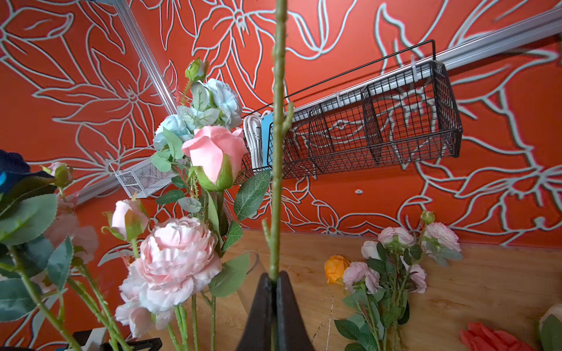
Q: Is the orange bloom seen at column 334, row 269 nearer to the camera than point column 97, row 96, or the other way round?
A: The orange bloom seen at column 334, row 269.
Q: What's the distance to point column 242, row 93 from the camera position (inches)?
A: 24.4 inches.
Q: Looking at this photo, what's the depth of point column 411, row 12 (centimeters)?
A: 35.4 centimeters.
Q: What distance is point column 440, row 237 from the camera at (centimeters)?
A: 41.8 centimeters.
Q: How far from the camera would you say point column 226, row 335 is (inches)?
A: 19.3 inches.
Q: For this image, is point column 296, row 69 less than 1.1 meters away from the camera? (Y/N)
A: Y.
